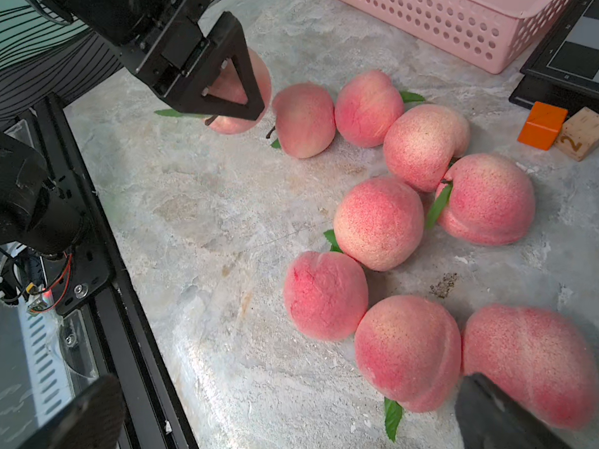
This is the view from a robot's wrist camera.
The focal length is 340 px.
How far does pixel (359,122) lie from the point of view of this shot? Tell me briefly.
In this image, the depth of pixel (359,122) is roughly 13.7 in.
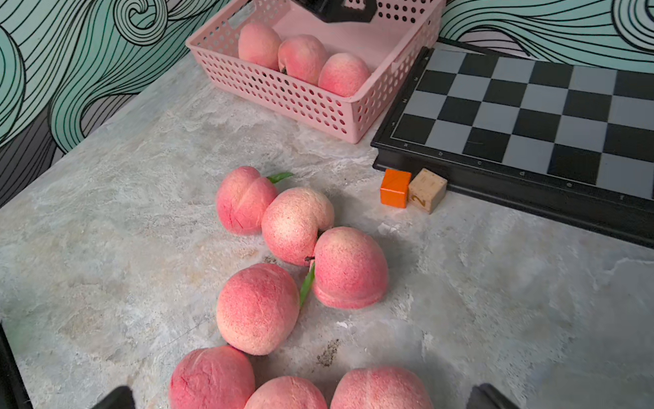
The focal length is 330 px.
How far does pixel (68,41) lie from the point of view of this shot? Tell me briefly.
In this image, the depth of pixel (68,41) is roughly 22.0 in.
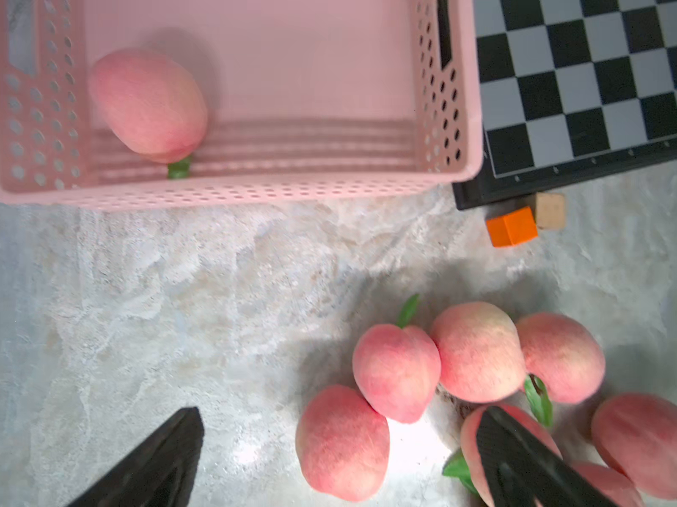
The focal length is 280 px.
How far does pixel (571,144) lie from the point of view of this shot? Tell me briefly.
In this image, the depth of pixel (571,144) is roughly 10.7 in.
